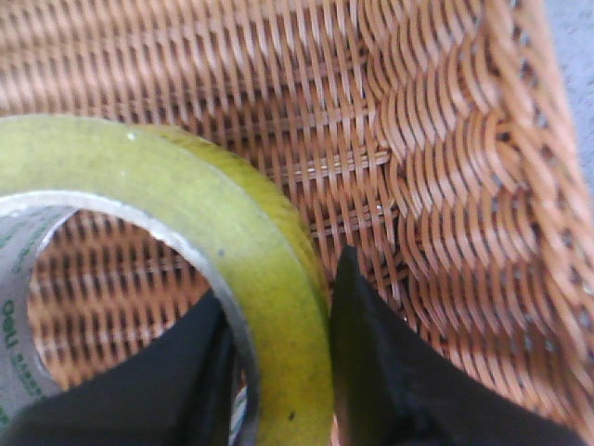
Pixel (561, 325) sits 12 cm from the camera.
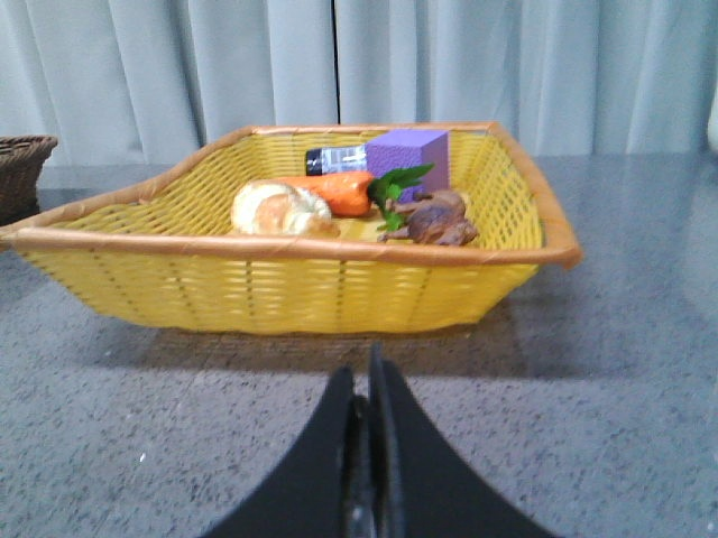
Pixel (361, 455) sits 9 cm from the camera.
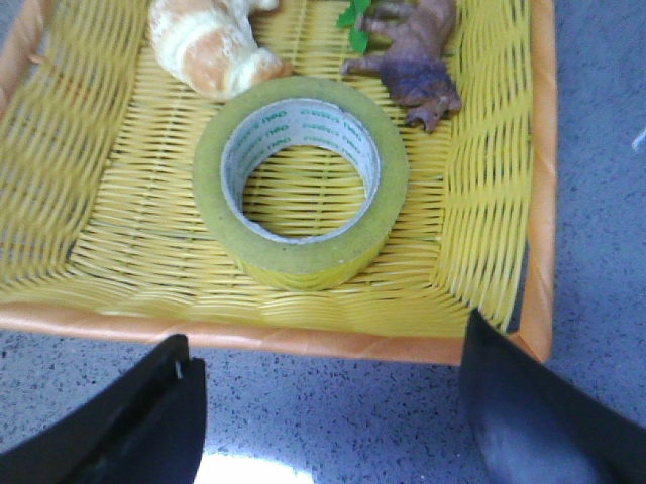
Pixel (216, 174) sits 25 cm from the camera.
